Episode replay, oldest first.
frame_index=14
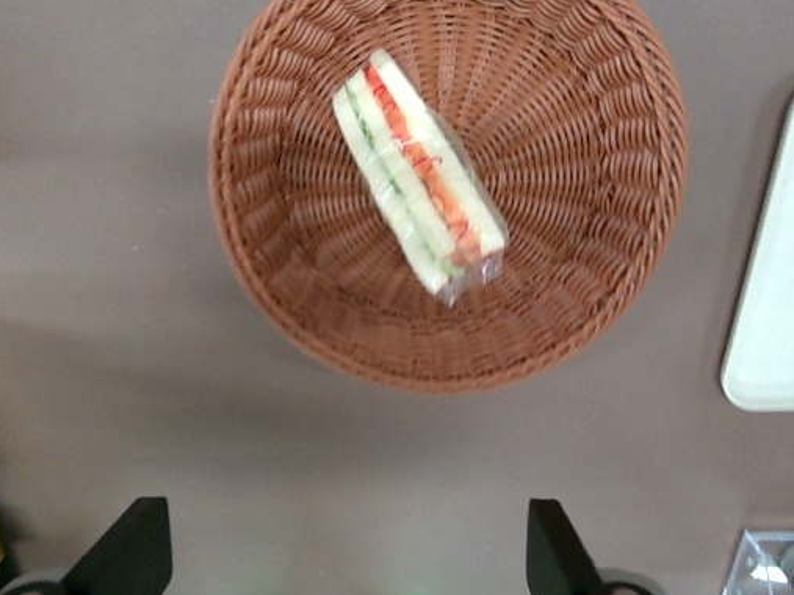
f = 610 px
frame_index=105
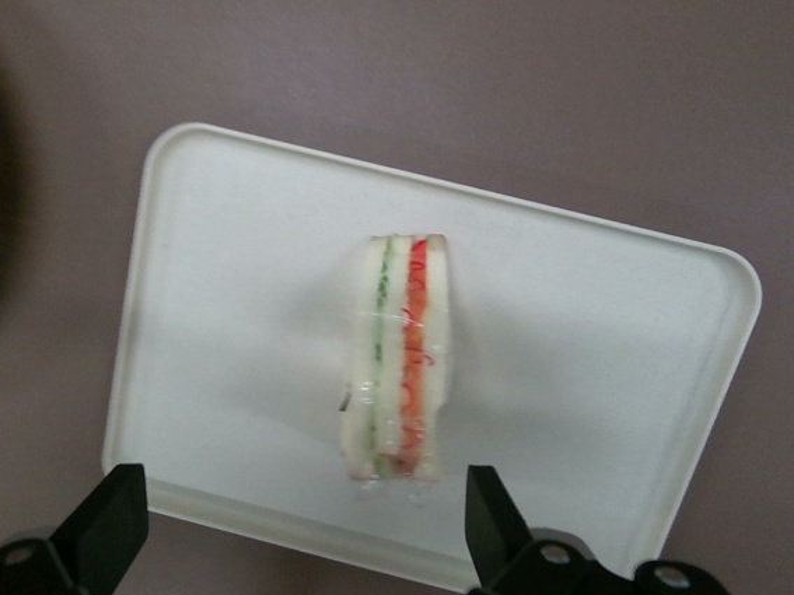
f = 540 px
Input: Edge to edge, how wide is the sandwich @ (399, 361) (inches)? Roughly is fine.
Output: Approximately 2 in.
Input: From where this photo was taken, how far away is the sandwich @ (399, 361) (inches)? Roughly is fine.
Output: Approximately 11 in.
